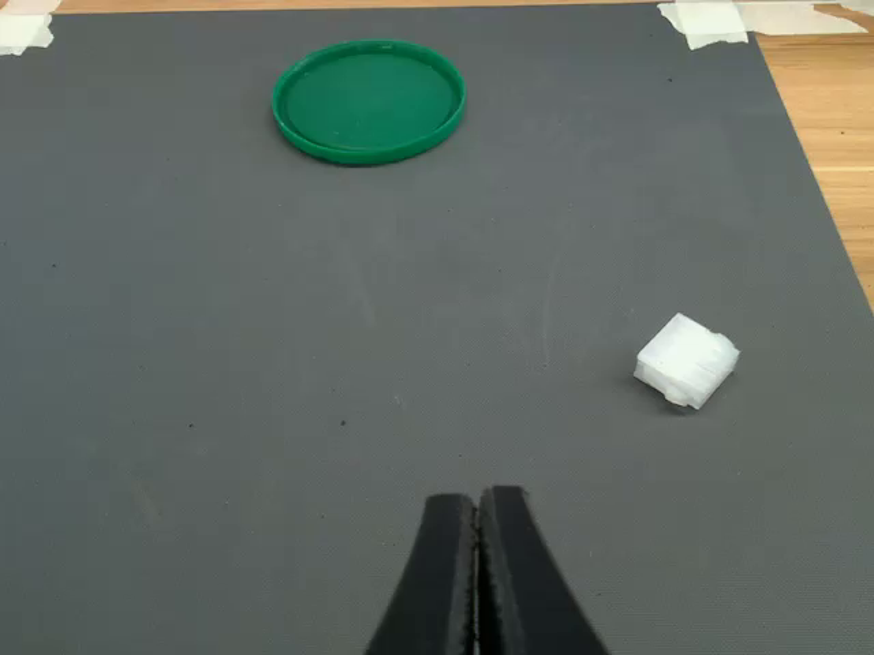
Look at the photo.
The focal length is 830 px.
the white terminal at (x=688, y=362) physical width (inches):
1.1
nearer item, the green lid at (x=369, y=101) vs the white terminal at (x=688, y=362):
white terminal
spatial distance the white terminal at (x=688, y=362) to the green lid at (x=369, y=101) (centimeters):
19.9
